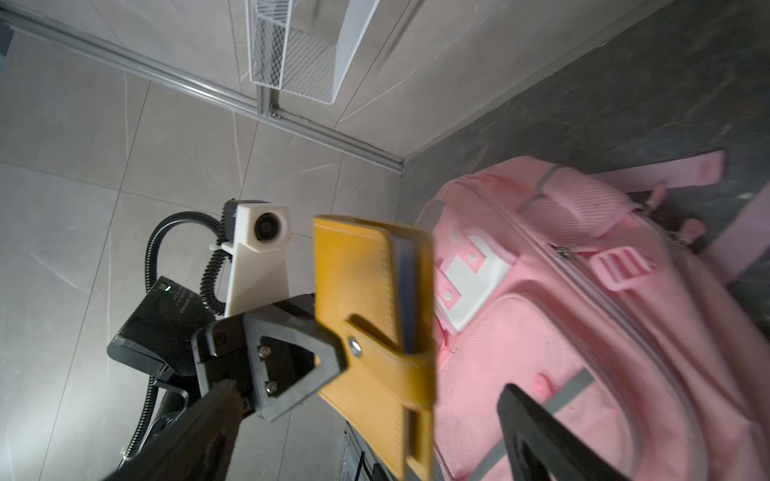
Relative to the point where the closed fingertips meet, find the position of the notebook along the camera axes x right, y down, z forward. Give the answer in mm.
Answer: (0, -27, 19)
